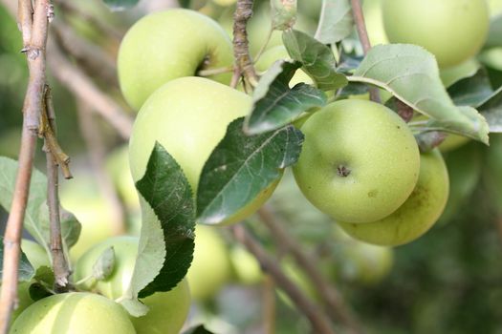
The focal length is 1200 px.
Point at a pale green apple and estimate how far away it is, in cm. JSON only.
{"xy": [188, 130], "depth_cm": 56.0}
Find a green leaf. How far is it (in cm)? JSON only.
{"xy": [163, 226], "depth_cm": 58.0}
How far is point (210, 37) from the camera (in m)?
0.641
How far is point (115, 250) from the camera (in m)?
0.633
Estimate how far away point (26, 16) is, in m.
0.570
